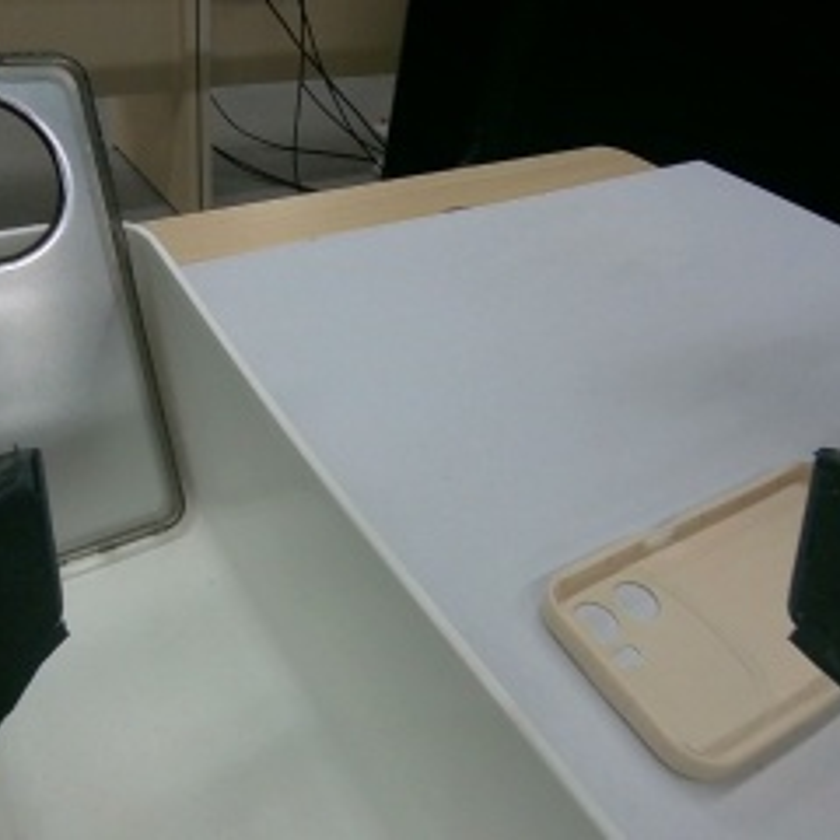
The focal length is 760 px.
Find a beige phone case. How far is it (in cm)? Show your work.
Position in the image: (666, 610)
Edge pixels: (670, 527), (774, 753)
Size in pixels = sqrt((774 - 670)**2 + (753 - 527)**2) = 249 px
Actual size ~ 9.2 cm
Distance = focal length * actual size / size in pixels = 760 * 9.2 / 249 = 28.1 cm
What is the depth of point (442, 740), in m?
0.169
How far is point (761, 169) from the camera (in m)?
1.161
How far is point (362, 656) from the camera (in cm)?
19.4
